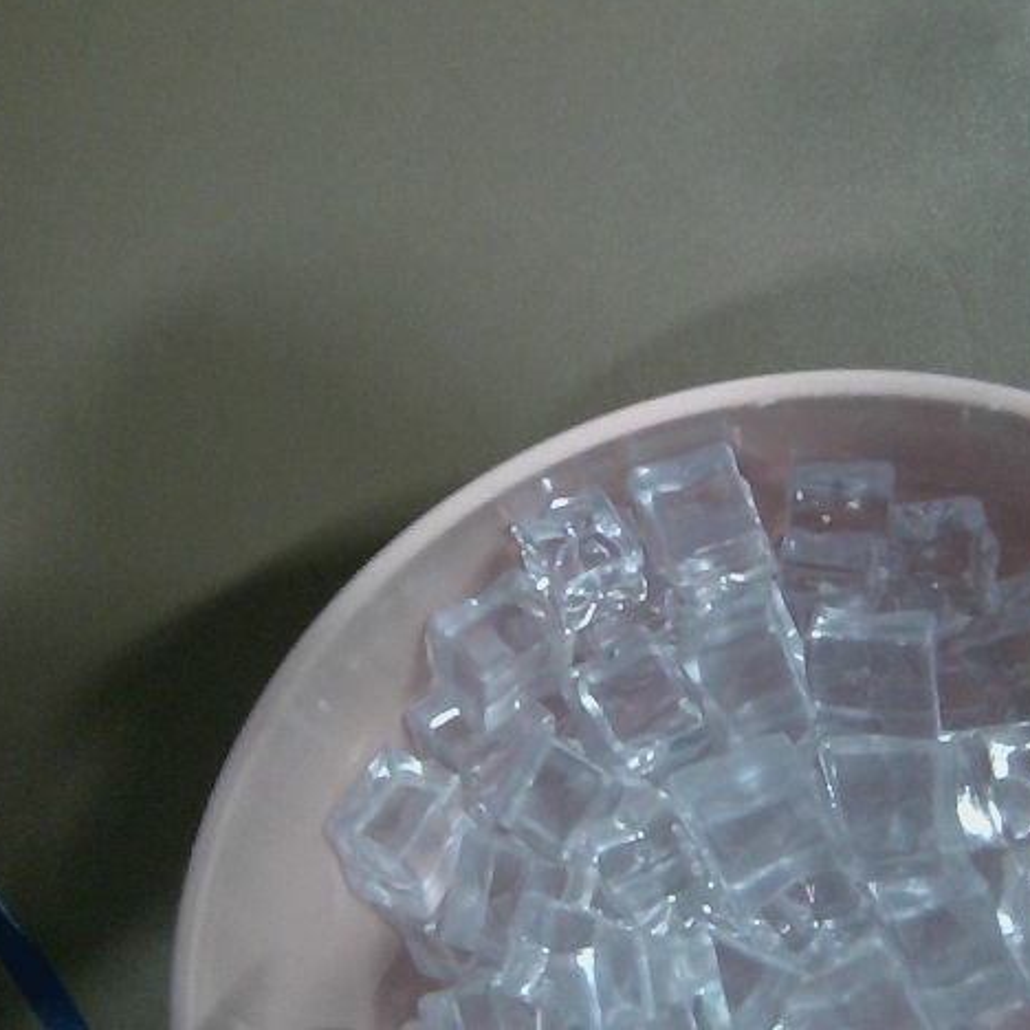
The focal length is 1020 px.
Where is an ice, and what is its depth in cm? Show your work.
Position in the image: (868, 656)
Edges: (808, 672), (934, 672)
Apparent span = 934 - 808 = 126 px
Physical span ≈ 2.4 cm
Depth = focal length × physical span / apparent span = 1020 × 2.4 / 126 = 19.4 cm
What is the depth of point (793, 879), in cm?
19.3
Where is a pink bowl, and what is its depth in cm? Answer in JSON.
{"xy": [282, 951], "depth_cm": 18.4}
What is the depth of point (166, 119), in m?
0.234
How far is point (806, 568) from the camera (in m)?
0.199
